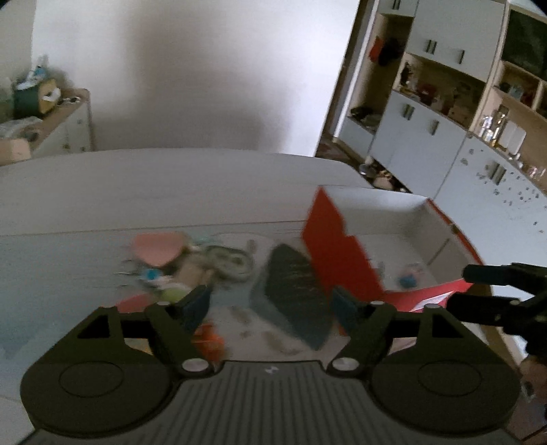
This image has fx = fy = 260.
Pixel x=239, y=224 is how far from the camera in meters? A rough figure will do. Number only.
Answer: 0.4
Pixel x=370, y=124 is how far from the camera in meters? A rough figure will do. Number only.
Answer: 2.5
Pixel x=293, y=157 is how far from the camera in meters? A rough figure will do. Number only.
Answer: 0.7
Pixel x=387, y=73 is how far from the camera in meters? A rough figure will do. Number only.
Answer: 2.3
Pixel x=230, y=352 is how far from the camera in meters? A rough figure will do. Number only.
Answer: 0.3
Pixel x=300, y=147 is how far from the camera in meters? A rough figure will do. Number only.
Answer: 1.4
